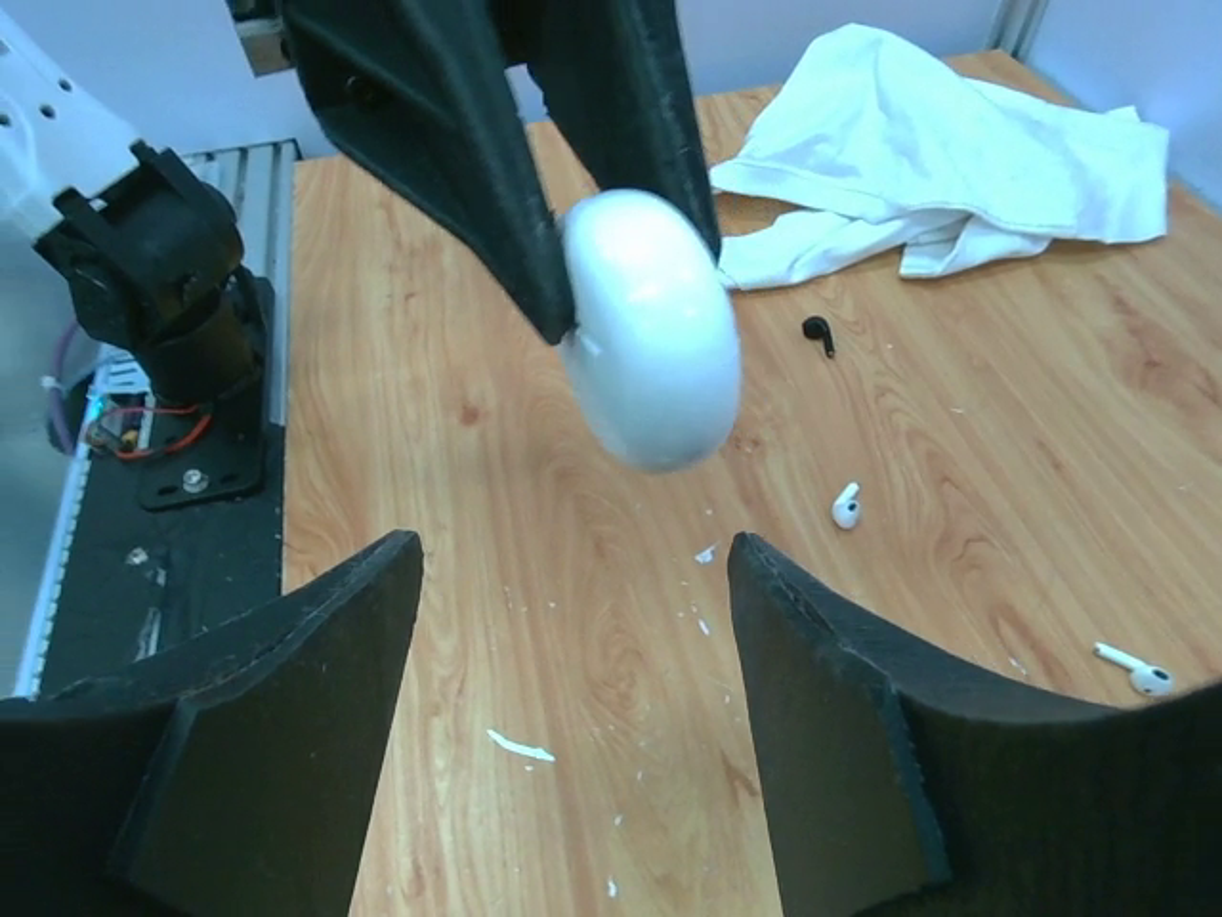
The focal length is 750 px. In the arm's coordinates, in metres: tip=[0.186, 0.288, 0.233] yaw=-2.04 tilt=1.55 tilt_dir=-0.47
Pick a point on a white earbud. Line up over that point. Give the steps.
White earbud: pixel (1148, 679)
Where the gripper would land: (593, 821)
Offset right in the picture ≈ 0.258 m
Offset up in the picture ≈ 0.056 m
Picture right, in the arm's axes = (cos(yaw), sin(yaw)) = (cos(-2.04), sin(-2.04)) = (-0.452, -0.892)
Picture up, in the arm's axes = (-sin(yaw), cos(yaw)) = (0.892, -0.452)
Move = offset right × picture right + offset up × picture up = 0.258 × (-0.452, -0.892) + 0.056 × (0.892, -0.452) = (-0.067, -0.255) m
Goal = tip + move = (0.186, 0.288) + (-0.067, -0.255) = (0.119, 0.033) m
Distance to move = √((-0.067)² + (-0.255)²) = 0.264 m
Lined up before moving (within 0.02 m)? 0.264 ≥ 0.02, so no
